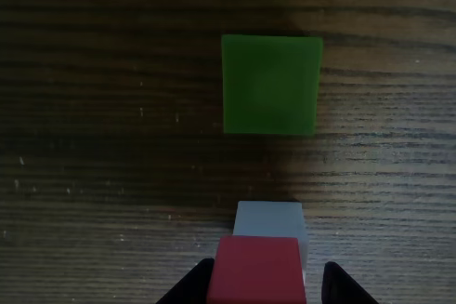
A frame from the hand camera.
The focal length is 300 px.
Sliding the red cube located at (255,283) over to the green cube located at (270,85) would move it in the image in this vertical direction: up.
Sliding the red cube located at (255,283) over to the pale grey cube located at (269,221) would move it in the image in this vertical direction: up.
